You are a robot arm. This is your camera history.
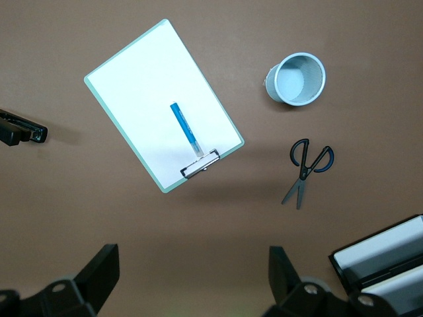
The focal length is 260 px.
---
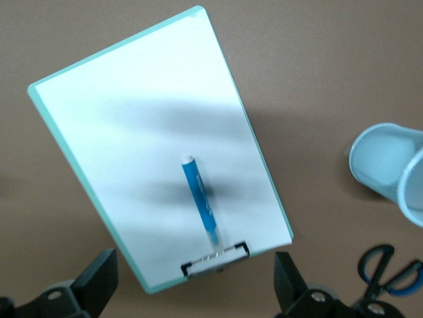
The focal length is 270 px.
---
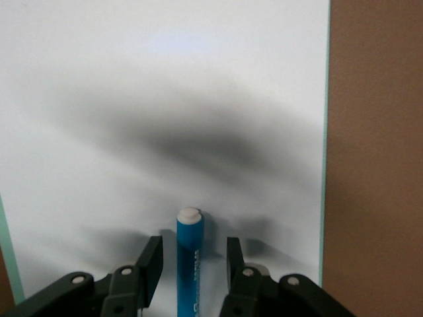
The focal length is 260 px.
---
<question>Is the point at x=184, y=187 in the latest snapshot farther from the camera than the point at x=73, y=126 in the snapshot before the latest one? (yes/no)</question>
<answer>no</answer>
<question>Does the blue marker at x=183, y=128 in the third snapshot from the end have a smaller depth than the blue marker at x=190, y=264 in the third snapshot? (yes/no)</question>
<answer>no</answer>
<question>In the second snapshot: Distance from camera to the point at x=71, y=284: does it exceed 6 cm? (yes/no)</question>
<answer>yes</answer>
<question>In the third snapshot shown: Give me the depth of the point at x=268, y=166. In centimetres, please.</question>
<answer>15.9 cm</answer>
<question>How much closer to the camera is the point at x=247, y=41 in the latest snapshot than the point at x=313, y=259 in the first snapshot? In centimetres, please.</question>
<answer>47.1 cm</answer>
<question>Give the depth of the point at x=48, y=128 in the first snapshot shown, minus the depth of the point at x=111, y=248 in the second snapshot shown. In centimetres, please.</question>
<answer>21.0 cm</answer>
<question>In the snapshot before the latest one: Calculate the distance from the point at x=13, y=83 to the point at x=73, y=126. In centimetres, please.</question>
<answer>8.1 cm</answer>
